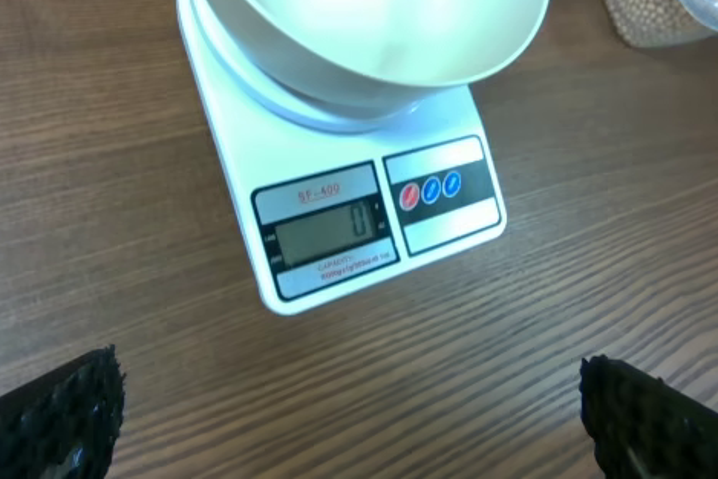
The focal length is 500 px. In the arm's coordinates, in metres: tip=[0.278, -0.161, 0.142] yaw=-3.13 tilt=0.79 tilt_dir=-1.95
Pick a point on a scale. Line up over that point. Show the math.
Scale: at (368, 196)
Going straight down, the gripper lands at: (243, 352)
Error right in the image ≈ 0.055 m
Error up in the image ≈ 0.078 m
Image right, in the arm's axes = (cos(yaw), sin(yaw)) = (cos(-3.13), sin(-3.13)) = (-1.000, -0.012)
Image up, in the arm's axes = (-sin(yaw), cos(yaw)) = (0.012, -1.000)
Move = error right × image right + error up × image up = 0.055 × (-1.000, -0.012) + 0.078 × (0.012, -1.000) = (-0.054, -0.079) m
Goal = tip + move = (0.278, -0.161) + (-0.054, -0.079) = (0.224, -0.240) m
Distance to move = √((-0.054)² + (-0.079)²) = 0.096 m
Lined up before the move (within 0.02 m)? 0.096 ≥ 0.02, so no
